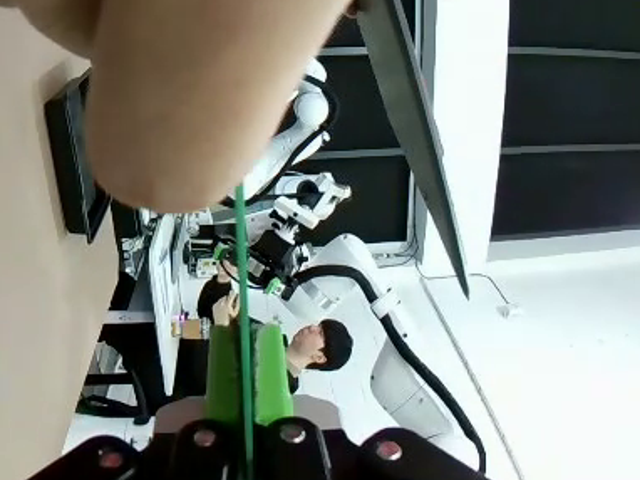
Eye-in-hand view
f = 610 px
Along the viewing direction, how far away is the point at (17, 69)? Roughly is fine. about 52 centimetres
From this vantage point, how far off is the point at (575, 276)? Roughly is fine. about 533 centimetres
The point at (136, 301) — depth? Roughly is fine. about 209 centimetres
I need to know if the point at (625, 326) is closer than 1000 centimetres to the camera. yes
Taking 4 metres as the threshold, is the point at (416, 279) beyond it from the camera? yes
